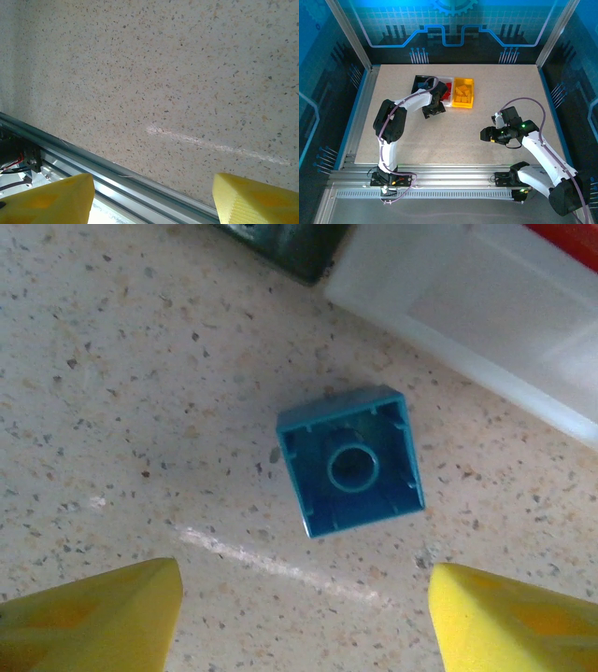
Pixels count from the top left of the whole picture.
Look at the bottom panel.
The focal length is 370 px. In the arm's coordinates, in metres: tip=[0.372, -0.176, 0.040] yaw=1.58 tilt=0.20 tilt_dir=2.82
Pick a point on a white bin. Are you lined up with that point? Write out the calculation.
White bin: pixel (486, 308)
Spot straight below the gripper: (298, 527)
Offset right in the image ≈ 0.033 m
Offset up in the image ≈ 0.065 m
Image right, in the arm's axes = (cos(yaw), sin(yaw)) = (cos(1.58), sin(1.58)) = (-0.009, 1.000)
Image up, in the arm's axes = (-sin(yaw), cos(yaw)) = (-1.000, -0.009)
Move = offset right × image right + offset up × image up = 0.033 × (-0.009, 1.000) + 0.065 × (-1.000, -0.009) = (-0.065, 0.032) m
Goal = tip + move = (0.372, -0.176) + (-0.065, 0.032) = (0.307, -0.144) m
Length of the move = √((-0.065)² + 0.032²) = 0.072 m
Lined up (within 0.02 m)? 0.072 ≥ 0.02, so no
